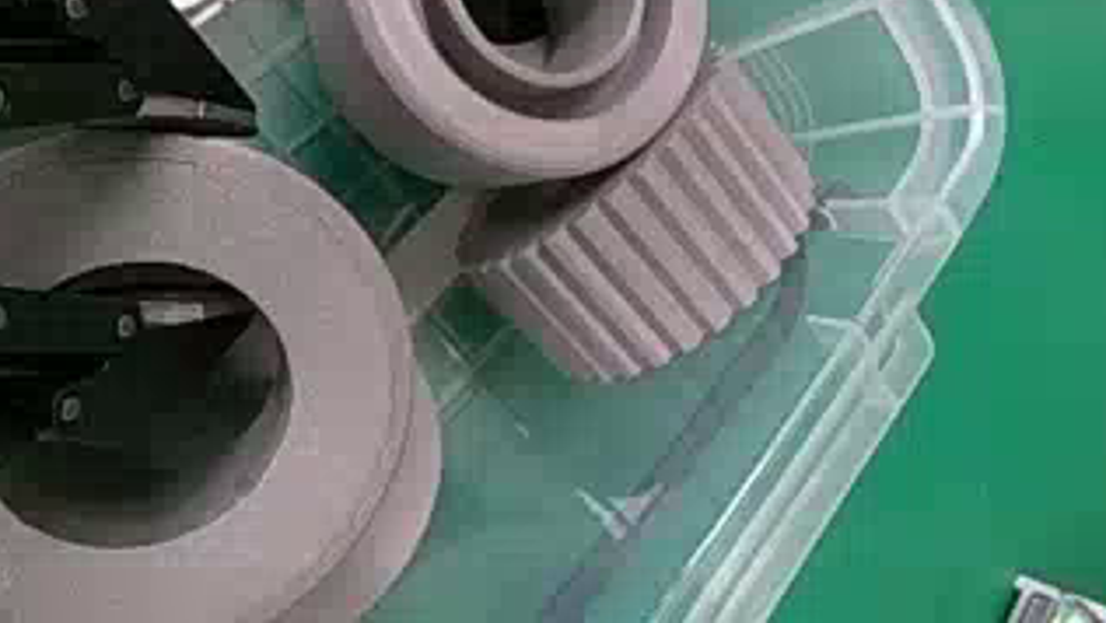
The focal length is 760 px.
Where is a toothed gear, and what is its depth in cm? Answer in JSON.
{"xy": [621, 260], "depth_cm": 19.6}
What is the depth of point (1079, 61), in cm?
48.1
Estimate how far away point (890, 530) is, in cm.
37.9
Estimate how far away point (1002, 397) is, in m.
0.42
